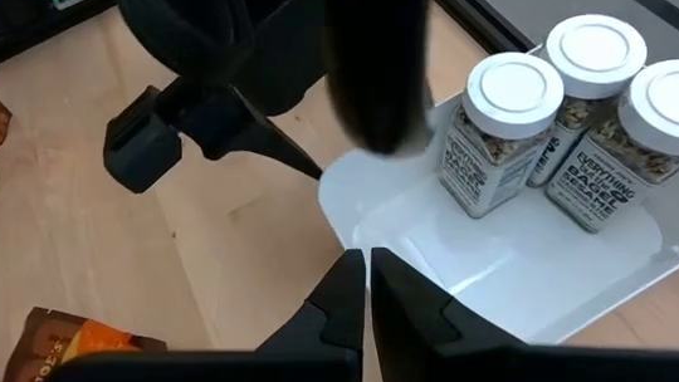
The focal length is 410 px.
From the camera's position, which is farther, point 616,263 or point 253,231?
point 253,231

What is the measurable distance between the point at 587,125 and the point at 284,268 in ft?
0.671

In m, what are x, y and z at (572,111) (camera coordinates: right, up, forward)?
(0.119, 0.041, 0.211)

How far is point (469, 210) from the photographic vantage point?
0.280m

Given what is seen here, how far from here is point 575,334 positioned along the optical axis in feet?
0.812

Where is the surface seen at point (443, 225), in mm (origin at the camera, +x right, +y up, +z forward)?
(72, -24, 285)

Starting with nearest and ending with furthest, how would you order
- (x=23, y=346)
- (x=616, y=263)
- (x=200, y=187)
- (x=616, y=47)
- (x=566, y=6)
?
(x=23, y=346) → (x=616, y=47) → (x=616, y=263) → (x=200, y=187) → (x=566, y=6)

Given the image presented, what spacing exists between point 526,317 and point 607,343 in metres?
0.046

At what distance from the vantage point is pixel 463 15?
1.174 ft

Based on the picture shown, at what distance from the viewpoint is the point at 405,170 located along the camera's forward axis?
283 millimetres

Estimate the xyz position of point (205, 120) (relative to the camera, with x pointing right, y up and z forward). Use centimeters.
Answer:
(-5.8, 3.1, 17.5)

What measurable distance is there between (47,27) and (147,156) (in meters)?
0.394

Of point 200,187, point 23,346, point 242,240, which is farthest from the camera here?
point 200,187

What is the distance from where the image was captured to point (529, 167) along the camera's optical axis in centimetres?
25.0

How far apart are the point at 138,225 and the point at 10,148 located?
17.8 cm

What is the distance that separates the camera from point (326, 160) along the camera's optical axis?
0.324 metres

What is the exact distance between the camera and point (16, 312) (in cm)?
30.3

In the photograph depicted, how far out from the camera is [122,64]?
1.333 ft

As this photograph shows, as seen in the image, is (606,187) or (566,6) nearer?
(606,187)

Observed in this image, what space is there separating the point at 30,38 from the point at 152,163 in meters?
0.401

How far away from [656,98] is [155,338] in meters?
0.322

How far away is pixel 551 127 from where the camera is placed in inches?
8.61

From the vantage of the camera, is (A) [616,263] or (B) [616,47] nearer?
(B) [616,47]
